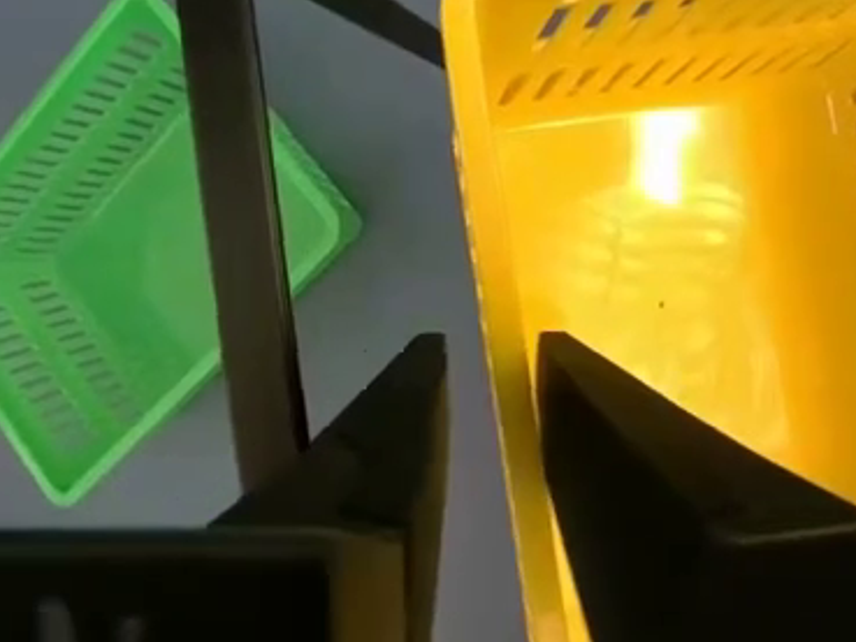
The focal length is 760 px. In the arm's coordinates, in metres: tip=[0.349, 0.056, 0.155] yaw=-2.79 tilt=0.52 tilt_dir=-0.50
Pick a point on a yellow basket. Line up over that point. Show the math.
Yellow basket: at (815, 188)
Going straight down, the gripper lands at: (511, 380)
Offset right in the image ≈ 0.048 m
Offset up in the image ≈ 0.034 m
Image right, in the arm's axes = (cos(yaw), sin(yaw)) = (cos(-2.79), sin(-2.79)) = (-0.939, -0.344)
Image up, in the arm's axes = (-sin(yaw), cos(yaw)) = (0.344, -0.939)
Move = offset right * image right + offset up * image up = 0.048 * (-0.939, -0.344) + 0.034 * (0.344, -0.939) = (-0.033, -0.048) m
Target = tip + move = (0.349, 0.056) + (-0.033, -0.048) = (0.316, 0.008) m
Distance to move = sqrt((-0.033)^2 + (-0.048)^2) = 0.058 m
Lined up before moving (within 0.02 m)? 0.058 >= 0.02, so no
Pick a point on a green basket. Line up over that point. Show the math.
Green basket: at (56, 272)
Going straight down, the gripper lands at: (511, 380)
Offset right in the image ≈ -0.239 m
Offset up in the image ≈ 0.014 m
Image right, in the arm's axes = (cos(yaw), sin(yaw)) = (cos(-2.79), sin(-2.79)) = (-0.939, -0.344)
Image up, in the arm's axes = (-sin(yaw), cos(yaw)) = (0.344, -0.939)
Move = offset right * image right + offset up * image up = -0.239 * (-0.939, -0.344) + 0.014 * (0.344, -0.939) = (0.229, 0.069) m
Target = tip + move = (0.349, 0.056) + (0.229, 0.069) = (0.578, 0.125) m
Distance to move = sqrt(0.229^2 + 0.069^2) = 0.239 m
Lined up before moving (within 0.02 m)? 0.239 >= 0.02, so no
